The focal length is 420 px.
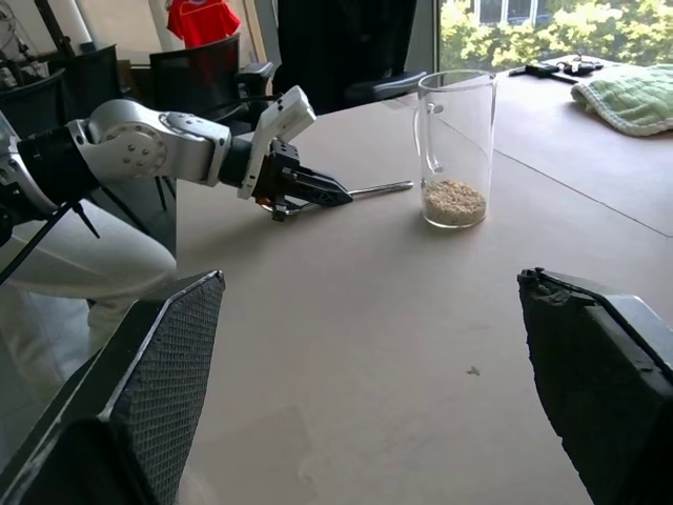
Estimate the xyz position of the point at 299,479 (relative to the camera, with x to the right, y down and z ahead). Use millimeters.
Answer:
(-16, 111, 208)

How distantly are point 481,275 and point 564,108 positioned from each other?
39.0 cm

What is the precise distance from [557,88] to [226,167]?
1.767 ft

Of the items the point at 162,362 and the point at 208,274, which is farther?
the point at 208,274

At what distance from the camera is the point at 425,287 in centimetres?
31.4

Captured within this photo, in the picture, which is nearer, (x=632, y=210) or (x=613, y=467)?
(x=613, y=467)

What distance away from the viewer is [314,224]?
16.00 inches

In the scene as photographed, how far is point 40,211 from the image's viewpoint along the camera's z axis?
0.347m

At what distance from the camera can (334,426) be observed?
22.8 centimetres

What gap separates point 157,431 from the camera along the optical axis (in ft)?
0.213

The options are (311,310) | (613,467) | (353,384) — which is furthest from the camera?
(311,310)

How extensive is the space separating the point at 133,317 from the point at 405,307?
24.5cm

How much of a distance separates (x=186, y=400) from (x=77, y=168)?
33.6 centimetres

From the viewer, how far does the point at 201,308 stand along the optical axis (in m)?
0.087

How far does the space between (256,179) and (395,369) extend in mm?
227

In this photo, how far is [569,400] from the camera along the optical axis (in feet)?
0.256

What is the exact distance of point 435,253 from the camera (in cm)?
35.0

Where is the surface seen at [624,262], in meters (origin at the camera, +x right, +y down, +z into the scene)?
(0.215, 0.005, 0.304)

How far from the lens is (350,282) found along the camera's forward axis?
0.331 m

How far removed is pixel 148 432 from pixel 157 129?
1.112 ft

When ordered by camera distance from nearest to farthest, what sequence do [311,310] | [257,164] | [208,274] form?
[208,274] < [311,310] < [257,164]

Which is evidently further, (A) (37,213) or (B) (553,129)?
(B) (553,129)

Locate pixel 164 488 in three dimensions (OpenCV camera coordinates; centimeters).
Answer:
(-2.6, 3.7, 6.6)
